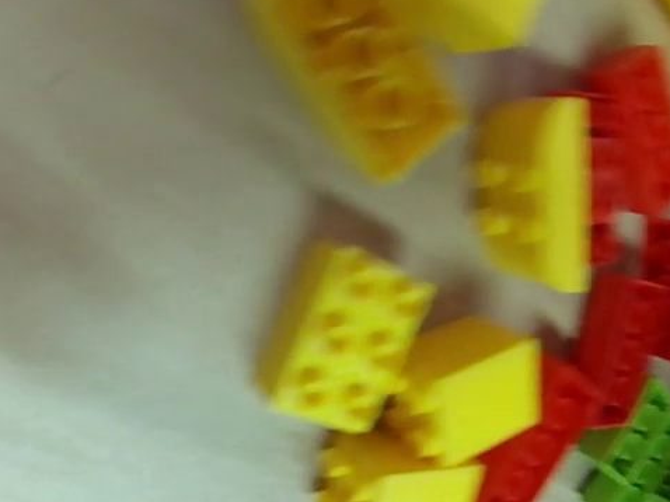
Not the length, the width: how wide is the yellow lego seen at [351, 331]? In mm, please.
39mm.
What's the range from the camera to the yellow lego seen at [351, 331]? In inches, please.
6.3in.
